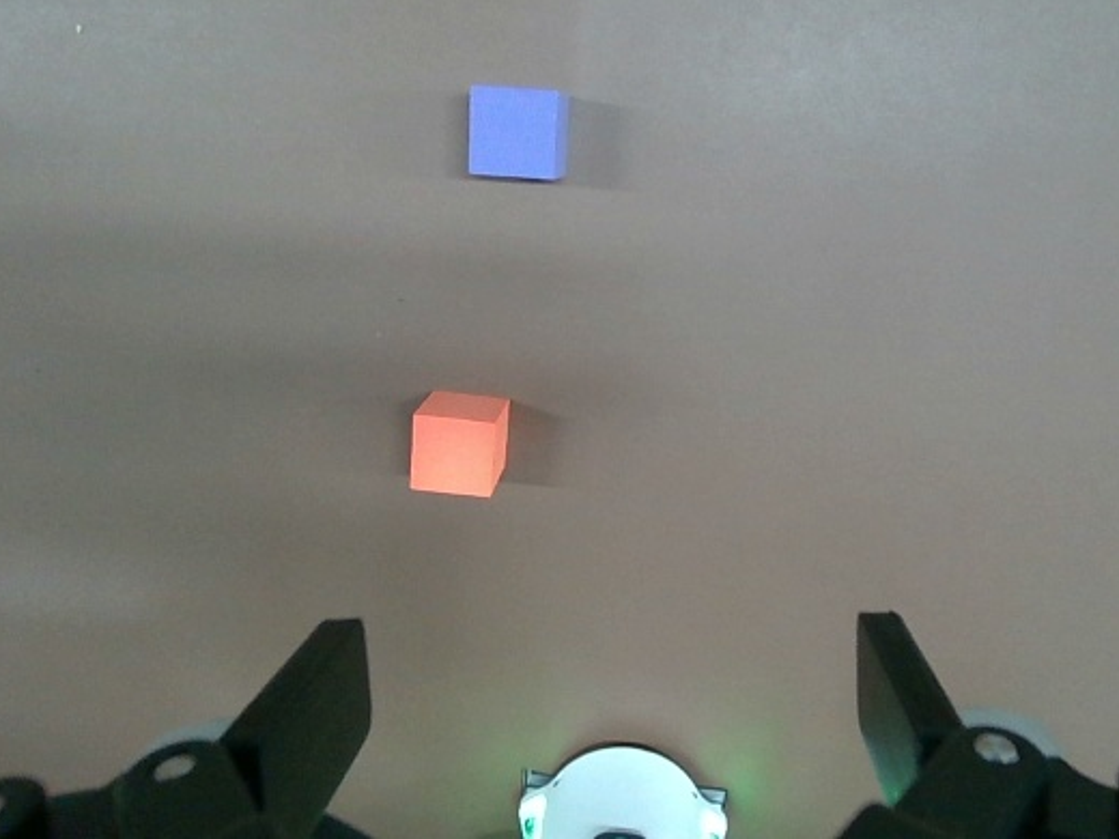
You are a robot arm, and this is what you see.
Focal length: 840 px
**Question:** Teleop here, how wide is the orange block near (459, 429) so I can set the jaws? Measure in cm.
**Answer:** about 6.6 cm

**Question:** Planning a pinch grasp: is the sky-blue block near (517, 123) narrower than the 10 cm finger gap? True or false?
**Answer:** true

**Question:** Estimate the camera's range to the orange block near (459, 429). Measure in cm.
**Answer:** about 61.7 cm

